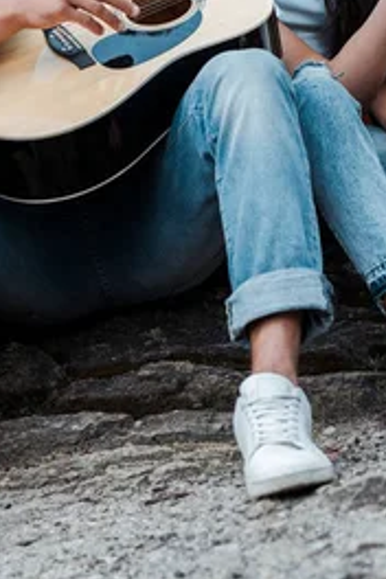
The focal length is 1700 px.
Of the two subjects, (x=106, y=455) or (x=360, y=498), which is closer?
(x=360, y=498)

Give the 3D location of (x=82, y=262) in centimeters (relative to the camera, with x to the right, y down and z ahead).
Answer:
(-24, -6, 374)

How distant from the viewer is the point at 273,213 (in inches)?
123

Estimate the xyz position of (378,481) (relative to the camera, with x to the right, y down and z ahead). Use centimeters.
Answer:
(32, 33, 293)

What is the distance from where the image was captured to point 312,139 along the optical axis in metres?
3.40

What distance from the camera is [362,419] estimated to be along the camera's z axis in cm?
376

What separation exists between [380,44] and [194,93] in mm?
606

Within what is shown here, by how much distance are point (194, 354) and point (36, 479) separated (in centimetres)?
56

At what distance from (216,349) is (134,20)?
2.90ft

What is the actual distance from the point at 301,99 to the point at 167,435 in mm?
882

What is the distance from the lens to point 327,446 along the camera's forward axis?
3521 millimetres

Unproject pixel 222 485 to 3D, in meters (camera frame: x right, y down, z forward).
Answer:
(0.06, 0.38, 3.34)

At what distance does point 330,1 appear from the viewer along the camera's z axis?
13.2 ft

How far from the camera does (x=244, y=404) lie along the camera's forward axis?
3.07m

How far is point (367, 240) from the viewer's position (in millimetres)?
3395

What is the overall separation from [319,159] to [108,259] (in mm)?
593

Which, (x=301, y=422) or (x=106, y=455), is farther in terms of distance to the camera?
(x=106, y=455)

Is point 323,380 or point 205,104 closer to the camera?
point 205,104

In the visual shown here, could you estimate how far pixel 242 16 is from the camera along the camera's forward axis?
138 inches

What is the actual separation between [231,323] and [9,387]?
108 centimetres

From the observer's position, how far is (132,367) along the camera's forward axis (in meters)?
4.08
